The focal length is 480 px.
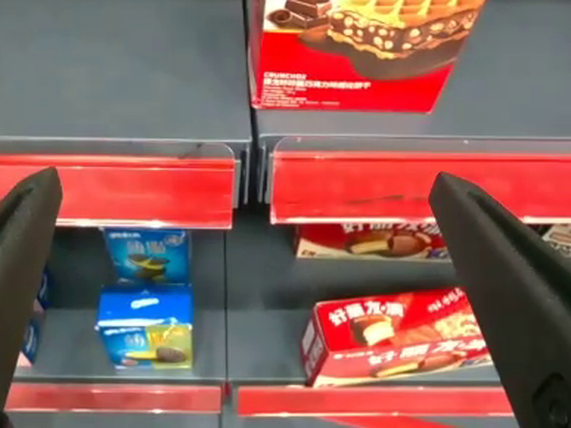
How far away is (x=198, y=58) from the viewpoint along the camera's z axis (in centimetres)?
28.6

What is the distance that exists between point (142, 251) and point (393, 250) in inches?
13.53

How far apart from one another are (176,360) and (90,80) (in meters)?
0.385

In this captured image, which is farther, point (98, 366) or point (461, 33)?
point (98, 366)

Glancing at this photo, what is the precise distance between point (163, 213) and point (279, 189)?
63mm

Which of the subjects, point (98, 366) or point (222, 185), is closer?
point (222, 185)

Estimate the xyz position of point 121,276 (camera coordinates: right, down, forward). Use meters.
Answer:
(-0.214, 0.082, 0.610)

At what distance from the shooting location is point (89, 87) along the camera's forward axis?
0.262m

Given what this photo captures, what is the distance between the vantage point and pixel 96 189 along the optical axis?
0.785ft

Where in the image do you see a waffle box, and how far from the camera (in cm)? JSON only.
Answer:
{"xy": [372, 16], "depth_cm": 21.8}

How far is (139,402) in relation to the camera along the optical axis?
57.9cm

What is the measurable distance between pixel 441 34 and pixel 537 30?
140 millimetres

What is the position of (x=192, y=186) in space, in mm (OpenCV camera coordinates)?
(-48, -14, 245)

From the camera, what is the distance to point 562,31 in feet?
1.091

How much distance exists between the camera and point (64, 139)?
0.236 meters

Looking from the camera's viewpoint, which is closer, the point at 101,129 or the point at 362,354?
the point at 101,129

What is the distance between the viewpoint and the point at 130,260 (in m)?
0.578

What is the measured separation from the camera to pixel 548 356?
3.49 inches
